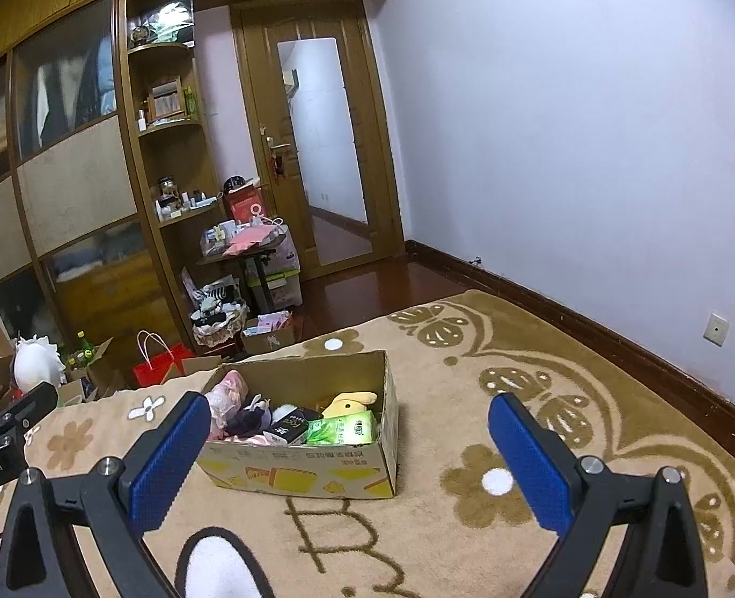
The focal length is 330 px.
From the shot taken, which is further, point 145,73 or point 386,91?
point 386,91

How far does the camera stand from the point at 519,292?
152.3 centimetres

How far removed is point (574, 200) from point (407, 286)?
3.747 ft

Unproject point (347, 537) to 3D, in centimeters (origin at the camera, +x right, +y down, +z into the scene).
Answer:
(-1.8, 25.8, 29.0)

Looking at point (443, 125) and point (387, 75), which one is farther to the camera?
point (387, 75)

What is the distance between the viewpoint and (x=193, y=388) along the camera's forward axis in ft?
1.871

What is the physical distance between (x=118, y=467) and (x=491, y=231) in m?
1.755

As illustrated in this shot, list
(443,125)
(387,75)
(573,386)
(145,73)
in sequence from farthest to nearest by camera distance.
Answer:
(387,75)
(443,125)
(145,73)
(573,386)

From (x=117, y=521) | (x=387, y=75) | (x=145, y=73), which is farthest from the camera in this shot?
(x=387, y=75)

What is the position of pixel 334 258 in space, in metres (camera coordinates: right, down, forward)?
(-0.234, -0.291, 2.340)

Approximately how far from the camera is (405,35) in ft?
5.088

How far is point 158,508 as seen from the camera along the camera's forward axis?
6.1 cm

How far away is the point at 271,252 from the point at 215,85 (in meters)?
1.189

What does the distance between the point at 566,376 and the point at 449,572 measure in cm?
35.1

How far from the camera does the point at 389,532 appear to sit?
28.9 cm

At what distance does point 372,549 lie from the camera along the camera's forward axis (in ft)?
0.898

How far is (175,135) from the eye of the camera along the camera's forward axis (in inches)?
51.06

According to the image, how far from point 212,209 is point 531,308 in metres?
1.661

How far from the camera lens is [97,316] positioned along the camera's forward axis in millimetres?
1285

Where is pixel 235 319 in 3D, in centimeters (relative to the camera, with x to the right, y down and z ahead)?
(-60.7, 9.4, 143.6)

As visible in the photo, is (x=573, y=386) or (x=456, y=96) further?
(x=456, y=96)

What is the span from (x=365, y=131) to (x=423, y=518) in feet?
7.326

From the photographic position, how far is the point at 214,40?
1439mm
